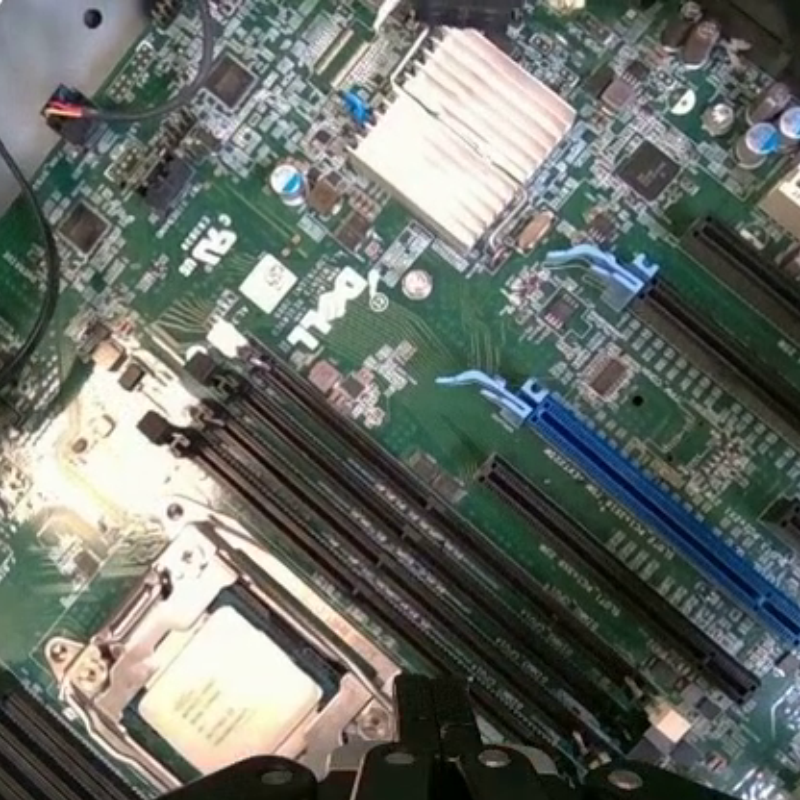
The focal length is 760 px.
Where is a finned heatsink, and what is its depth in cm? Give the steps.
Position in the image: (470, 125)
Endpoints: (405, 205), (517, 66)
Size in the image = sqrt((517 - 405)^2 + (205 - 66)^2) = 179 px
Real size: about 4.4 cm
Distance from the camera = focal length * real size / size in the image = 760 * 4.4 / 179 = 18.7 cm
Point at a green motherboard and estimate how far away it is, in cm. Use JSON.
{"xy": [24, 527], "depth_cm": 22.1}
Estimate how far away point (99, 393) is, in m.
0.216
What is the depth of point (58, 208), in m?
0.215
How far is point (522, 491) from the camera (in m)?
0.192
